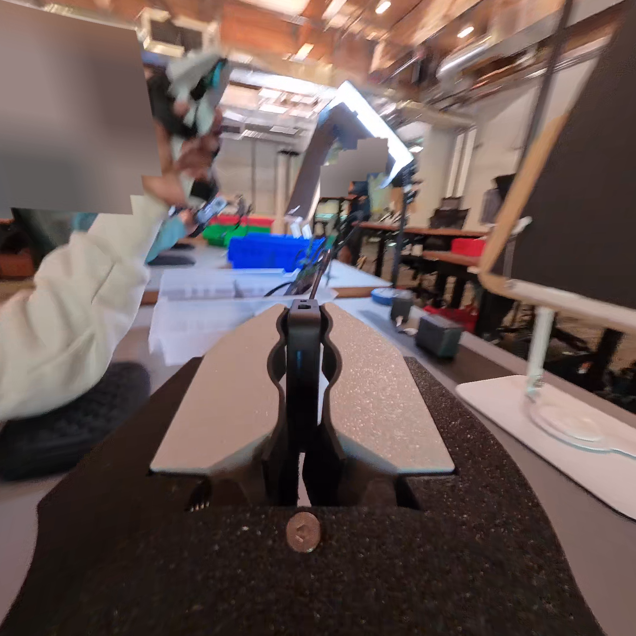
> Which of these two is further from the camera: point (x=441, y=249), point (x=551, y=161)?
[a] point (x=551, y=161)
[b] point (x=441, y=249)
b
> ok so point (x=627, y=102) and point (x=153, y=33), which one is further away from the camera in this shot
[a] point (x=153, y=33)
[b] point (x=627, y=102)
a
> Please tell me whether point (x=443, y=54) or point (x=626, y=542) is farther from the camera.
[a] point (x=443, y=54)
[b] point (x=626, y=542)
a
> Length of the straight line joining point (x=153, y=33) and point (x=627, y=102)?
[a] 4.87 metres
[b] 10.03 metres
a
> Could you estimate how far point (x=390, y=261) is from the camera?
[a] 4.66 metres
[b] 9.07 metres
a
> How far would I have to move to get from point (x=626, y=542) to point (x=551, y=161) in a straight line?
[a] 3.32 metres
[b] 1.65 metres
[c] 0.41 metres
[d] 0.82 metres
c
